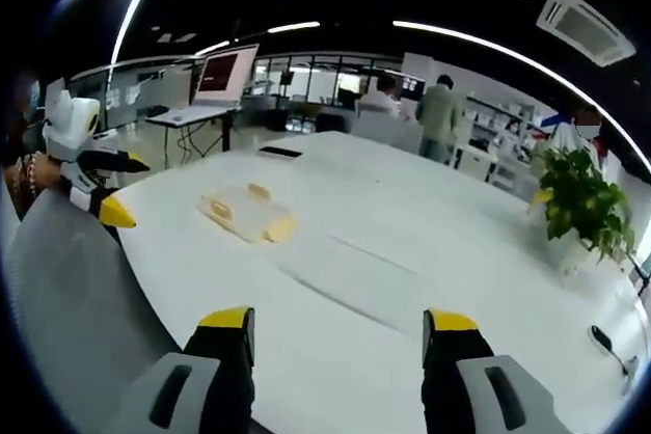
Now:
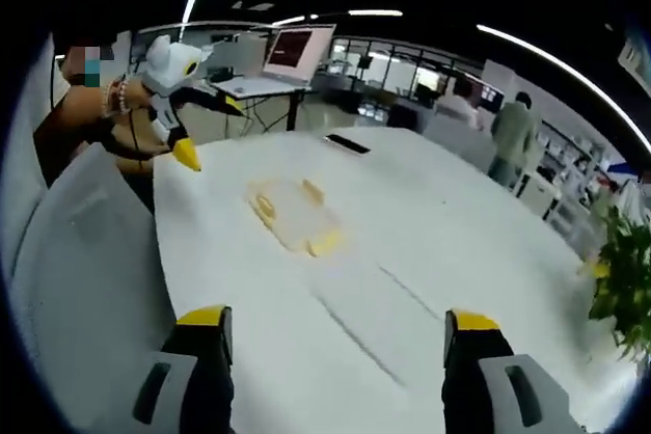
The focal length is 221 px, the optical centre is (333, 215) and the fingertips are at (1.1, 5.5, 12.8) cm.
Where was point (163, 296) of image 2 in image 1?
[145, 309]
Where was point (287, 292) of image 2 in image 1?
[256, 274]
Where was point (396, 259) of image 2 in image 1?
[349, 231]
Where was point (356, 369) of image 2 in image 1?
[338, 319]
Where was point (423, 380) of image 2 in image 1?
[410, 320]
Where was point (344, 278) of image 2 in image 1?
[305, 253]
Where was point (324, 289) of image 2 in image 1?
[290, 265]
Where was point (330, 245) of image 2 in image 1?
[286, 231]
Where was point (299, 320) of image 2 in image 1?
[274, 293]
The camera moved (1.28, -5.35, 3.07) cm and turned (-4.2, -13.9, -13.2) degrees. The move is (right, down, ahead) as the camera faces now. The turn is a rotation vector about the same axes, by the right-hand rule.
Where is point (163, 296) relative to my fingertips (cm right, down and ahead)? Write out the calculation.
Same point in image 1: (145, 309)
Lens distortion: too large to triangulate
Depth ≈ 19.9 cm
Right of the camera ≈ -21.1 cm
Down from the camera ≈ 10.1 cm
Offset = (right, down, depth) - fingertips = (-21.1, 10.1, 19.9) - (1.1, 5.5, 12.8) = (-22.2, 4.6, 7.1) cm
Between the fingers? no
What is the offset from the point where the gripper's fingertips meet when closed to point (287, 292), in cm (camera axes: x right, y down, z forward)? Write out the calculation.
Same point in image 1: (256, 274)
Lens distortion: small
Corrected for the turn = (256, 274) rotated by (4.2, 13.9, 13.2) degrees = (304, 242)
Disparity in y = 242 - 292 = -50 px
Pixels from centre = 242 - 215 = 27 px
Depth = (focal length · move down - pixels from centre · move ahead) / disparity = (221 · (-5.35) - 27 · 3.07) / (-50) = (-1182.35 - 82.89) / (-50) = -1265.24 / (-50) = 25.3 cm
Right of the camera ≈ -5.6 cm
Down from the camera ≈ 9.4 cm
Offset = (right, down, depth) - fingertips = (-5.6, 9.4, 25.3) - (1.1, 5.5, 12.8) = (-6.7, 3.9, 12.5) cm
Between the fingers? no
